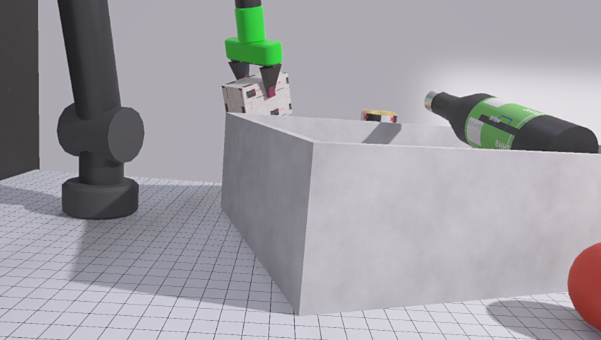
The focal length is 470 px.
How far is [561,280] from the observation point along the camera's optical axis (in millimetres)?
405

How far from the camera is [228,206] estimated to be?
55.6 cm

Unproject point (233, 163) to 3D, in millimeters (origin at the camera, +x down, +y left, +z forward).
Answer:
(-8, 76, 535)

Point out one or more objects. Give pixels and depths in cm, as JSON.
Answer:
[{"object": "box", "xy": [256, 98], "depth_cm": 87.8}, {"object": "bottle", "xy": [508, 125], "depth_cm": 45.4}]

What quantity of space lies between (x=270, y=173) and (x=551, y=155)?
0.739 feet

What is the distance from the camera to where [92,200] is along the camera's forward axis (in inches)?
19.53

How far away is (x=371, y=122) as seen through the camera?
643 mm

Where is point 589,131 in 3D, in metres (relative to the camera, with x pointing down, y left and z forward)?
(-0.034, -0.251, 0.411)

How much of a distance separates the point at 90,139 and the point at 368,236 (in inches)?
12.68

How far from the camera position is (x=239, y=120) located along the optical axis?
1.668 ft

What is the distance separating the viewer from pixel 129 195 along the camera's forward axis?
52.0 centimetres

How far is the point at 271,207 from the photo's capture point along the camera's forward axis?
39.2 centimetres

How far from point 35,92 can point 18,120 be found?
62mm

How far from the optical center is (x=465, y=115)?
0.514 m

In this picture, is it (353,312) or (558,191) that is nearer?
(353,312)

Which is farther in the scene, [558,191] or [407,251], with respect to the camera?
[558,191]

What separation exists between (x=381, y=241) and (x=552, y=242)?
16.2cm

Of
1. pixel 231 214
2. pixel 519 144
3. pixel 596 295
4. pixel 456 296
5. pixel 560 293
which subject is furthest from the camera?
pixel 231 214
